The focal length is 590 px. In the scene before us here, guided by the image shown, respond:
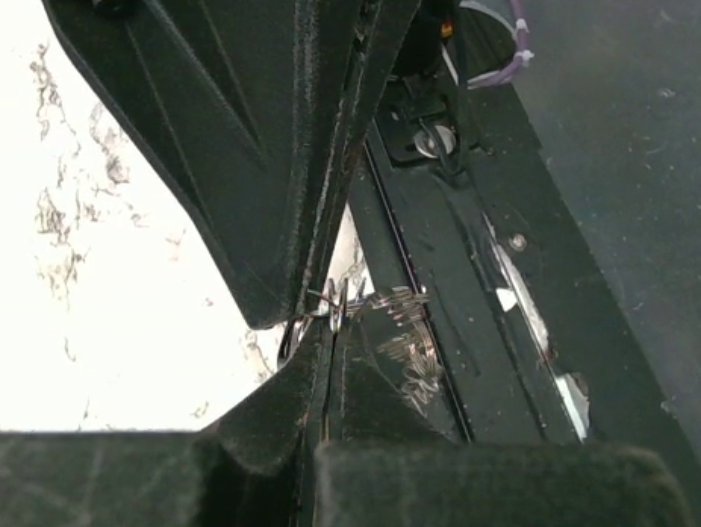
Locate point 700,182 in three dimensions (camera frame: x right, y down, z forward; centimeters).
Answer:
(26.0, -6.0, 43.2)

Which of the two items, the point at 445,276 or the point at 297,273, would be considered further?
the point at 445,276

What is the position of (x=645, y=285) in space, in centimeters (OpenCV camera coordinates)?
(20.0, 1.5, 39.5)

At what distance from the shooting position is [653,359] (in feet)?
1.22

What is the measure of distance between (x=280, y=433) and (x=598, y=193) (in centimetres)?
40.1

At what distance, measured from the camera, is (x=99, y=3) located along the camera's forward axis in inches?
4.54

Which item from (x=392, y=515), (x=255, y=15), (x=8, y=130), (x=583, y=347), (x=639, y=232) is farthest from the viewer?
(x=8, y=130)

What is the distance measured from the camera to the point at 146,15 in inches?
4.66

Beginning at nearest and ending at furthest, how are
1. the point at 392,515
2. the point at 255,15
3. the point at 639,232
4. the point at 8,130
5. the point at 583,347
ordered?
the point at 392,515 → the point at 255,15 → the point at 583,347 → the point at 639,232 → the point at 8,130

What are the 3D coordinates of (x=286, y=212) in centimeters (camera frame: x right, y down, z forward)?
(-1.2, -1.0, 11.3)

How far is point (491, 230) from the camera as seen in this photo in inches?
16.21

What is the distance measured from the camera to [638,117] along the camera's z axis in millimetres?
458

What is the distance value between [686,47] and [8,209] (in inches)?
21.61

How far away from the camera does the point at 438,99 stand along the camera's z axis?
454mm

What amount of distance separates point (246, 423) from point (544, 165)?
0.40 m

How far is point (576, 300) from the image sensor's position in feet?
1.28

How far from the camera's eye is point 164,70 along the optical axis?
12.1cm

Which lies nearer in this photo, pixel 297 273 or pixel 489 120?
pixel 297 273

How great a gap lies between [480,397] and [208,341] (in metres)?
0.17

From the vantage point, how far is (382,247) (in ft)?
1.35

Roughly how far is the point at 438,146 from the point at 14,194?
30.4 cm

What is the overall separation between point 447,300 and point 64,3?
1.026 feet

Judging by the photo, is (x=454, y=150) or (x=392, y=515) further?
(x=454, y=150)
